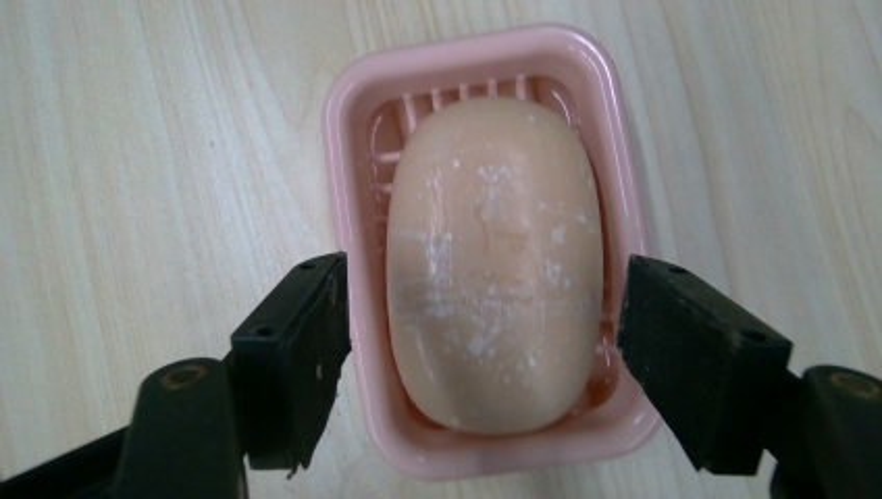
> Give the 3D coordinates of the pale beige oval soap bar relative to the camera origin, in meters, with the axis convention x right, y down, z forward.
(0.013, 0.001, 0.113)
